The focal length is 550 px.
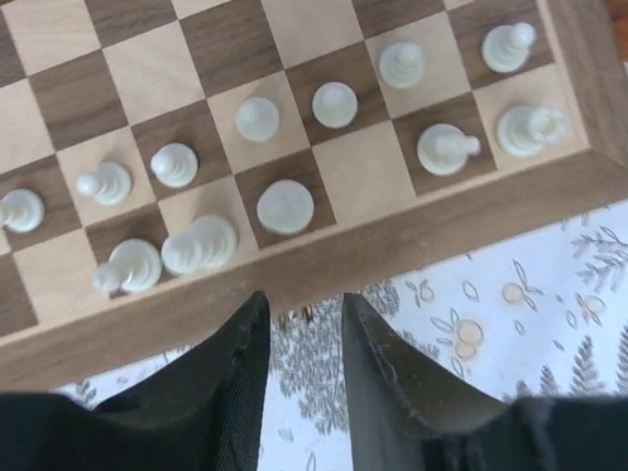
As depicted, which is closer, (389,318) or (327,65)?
(327,65)

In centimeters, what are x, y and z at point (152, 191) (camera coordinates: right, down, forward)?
(-6.1, -1.7, 20.5)

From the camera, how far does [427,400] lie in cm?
7.5

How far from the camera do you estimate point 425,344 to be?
231mm

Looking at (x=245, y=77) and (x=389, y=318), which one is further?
(x=389, y=318)

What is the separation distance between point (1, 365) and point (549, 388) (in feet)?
0.73

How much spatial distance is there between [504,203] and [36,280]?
18.0cm

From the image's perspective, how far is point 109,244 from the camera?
0.21 metres

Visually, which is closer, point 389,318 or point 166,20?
point 166,20

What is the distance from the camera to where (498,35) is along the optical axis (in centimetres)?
18.8

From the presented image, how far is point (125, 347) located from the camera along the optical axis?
211 millimetres

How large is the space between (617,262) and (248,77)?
166mm

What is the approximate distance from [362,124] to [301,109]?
0.90 inches

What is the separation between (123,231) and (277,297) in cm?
6.4

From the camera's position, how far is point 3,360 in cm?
21.3

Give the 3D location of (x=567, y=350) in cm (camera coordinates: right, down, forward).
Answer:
(10.6, 4.8, 22.8)

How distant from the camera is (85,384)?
0.24 meters

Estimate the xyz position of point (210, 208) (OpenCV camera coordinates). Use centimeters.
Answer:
(-3.9, -1.0, 20.4)

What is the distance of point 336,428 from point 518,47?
0.17 metres

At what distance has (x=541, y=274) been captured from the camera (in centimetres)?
22.6

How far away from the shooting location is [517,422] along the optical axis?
35 mm
